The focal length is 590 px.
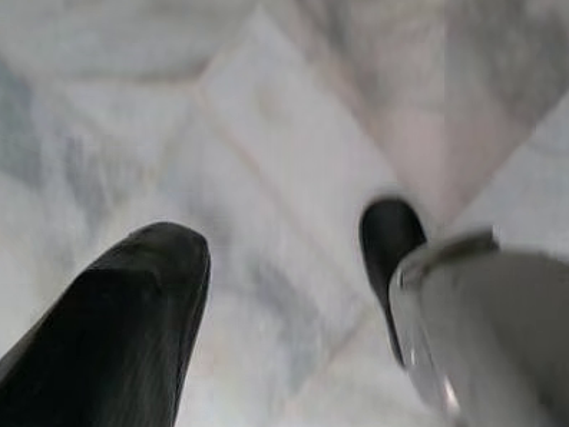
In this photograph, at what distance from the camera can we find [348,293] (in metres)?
0.631

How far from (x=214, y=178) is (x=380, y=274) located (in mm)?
206

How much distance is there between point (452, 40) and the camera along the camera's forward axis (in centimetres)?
60.9

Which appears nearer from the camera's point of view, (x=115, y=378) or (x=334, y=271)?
(x=115, y=378)

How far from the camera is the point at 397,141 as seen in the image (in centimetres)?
61.9

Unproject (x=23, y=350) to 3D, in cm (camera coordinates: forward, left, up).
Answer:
(6.6, 2.7, -1.5)

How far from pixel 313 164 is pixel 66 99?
10.81 inches

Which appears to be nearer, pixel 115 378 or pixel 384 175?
pixel 115 378

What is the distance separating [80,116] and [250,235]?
0.731 feet

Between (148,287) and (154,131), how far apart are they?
1.952 ft

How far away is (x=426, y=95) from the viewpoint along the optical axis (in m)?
0.614

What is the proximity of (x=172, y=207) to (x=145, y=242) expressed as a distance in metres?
0.569

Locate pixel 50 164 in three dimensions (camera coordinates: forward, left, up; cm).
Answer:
(66.7, 25.0, 5.3)

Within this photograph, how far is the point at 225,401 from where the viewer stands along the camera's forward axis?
25.68 inches

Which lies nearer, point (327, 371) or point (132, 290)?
point (132, 290)

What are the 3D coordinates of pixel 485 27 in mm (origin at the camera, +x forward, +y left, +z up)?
(604, -214, 199)

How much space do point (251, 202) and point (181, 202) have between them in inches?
2.99

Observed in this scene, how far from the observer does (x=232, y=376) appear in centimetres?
65.0

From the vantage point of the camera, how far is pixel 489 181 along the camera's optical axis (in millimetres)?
609

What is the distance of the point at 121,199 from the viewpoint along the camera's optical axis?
0.658 meters

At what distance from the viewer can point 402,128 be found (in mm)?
618
